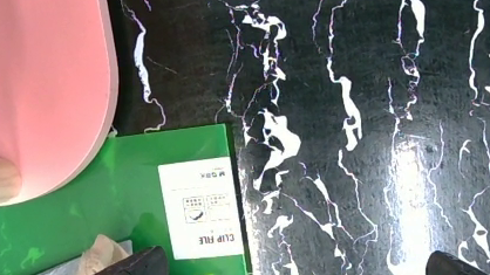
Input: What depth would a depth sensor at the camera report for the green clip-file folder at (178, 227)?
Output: 0.330 meters.
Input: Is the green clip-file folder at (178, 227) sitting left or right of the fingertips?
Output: Left.
